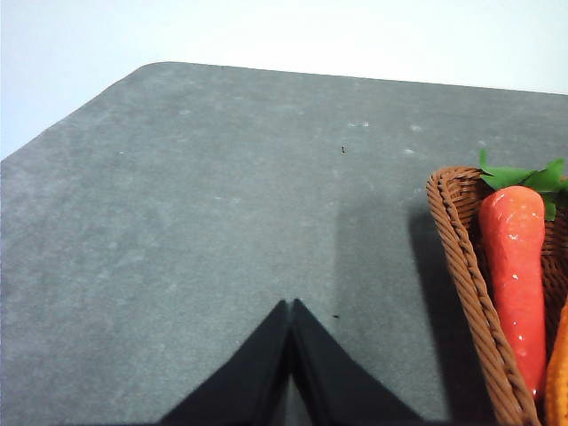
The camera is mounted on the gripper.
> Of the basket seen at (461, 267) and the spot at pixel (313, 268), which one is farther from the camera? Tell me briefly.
The spot at pixel (313, 268), it's more distant.
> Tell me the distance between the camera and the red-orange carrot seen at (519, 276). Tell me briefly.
24.2 centimeters or so.
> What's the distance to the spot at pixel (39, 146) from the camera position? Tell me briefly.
The spot at pixel (39, 146) sits about 44.1 centimeters away.
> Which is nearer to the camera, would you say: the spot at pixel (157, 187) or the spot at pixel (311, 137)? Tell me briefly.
The nearer one is the spot at pixel (157, 187).
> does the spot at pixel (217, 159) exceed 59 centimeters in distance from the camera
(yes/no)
No
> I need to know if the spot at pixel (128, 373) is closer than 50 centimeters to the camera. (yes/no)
Yes
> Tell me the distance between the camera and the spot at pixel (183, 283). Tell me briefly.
Estimated at 28.9 centimeters.
